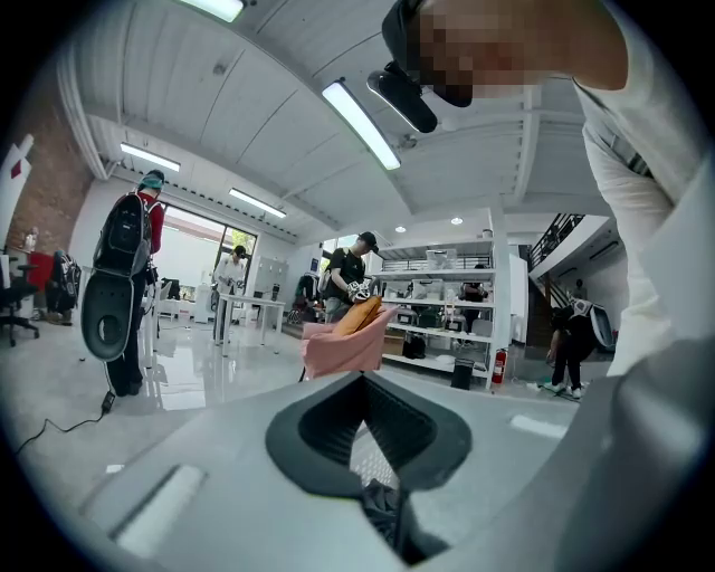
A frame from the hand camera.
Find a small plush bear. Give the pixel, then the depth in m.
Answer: No small plush bear in view.
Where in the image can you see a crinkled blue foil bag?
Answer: Crinkled blue foil bag not found.
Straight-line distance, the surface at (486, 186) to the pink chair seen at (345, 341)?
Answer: 2.96 m.
